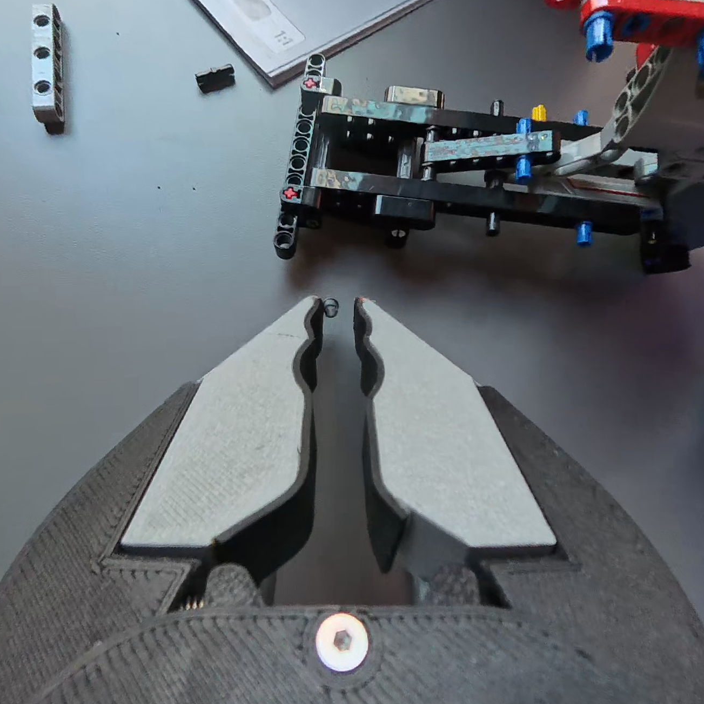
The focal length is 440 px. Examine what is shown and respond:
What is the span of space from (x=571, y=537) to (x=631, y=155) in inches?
5.95

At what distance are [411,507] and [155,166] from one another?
0.537 feet

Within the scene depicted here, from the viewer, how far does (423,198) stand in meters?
0.15

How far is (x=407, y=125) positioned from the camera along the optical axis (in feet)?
0.53

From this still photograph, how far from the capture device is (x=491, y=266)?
0.18 metres

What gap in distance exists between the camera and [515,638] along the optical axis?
0.05 m

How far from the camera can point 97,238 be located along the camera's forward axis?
6.22 inches

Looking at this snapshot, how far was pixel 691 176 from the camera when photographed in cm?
12.8

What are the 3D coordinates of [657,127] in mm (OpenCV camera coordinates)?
(79, -58, 113)

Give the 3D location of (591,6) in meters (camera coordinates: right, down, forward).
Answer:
(0.052, -0.075, 0.094)

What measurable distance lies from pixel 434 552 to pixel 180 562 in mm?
38

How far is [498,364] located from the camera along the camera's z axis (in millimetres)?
167

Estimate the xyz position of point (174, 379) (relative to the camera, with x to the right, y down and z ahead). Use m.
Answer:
(-0.062, 0.009, 0.150)

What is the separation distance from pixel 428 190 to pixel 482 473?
109 millimetres

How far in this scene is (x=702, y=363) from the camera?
0.18 m

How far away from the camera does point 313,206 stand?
0.15 metres

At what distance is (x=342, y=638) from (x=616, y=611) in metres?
0.04
